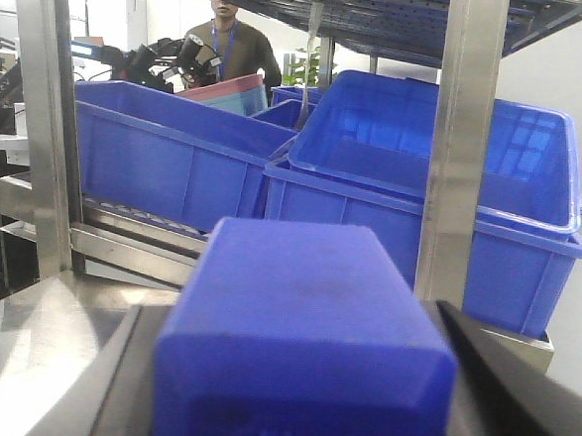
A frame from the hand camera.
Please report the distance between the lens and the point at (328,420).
approximately 6.7 cm
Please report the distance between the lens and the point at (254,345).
approximately 6.9 cm
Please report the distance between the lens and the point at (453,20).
approximately 55.0 cm
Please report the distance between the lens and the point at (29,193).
approximately 88.0 cm
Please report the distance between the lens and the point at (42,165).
approximately 78.6 cm
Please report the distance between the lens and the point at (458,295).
approximately 67.9 cm
